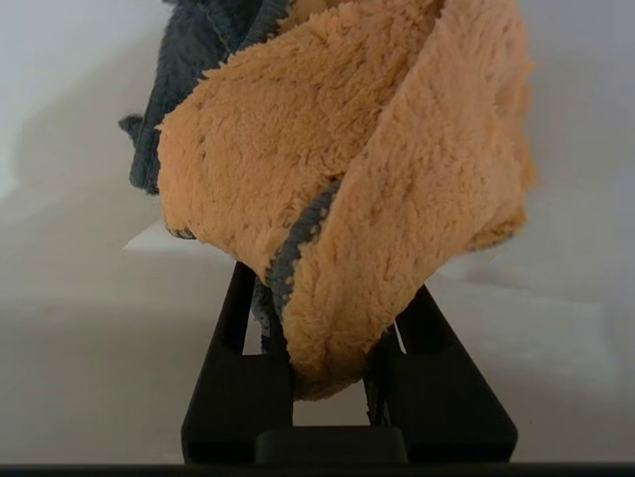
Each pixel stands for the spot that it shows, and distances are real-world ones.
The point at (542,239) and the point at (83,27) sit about 16cm from each other.
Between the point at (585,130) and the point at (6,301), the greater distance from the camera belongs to the point at (6,301).
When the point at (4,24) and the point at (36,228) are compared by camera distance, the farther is the point at (36,228).
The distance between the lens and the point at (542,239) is 14cm.
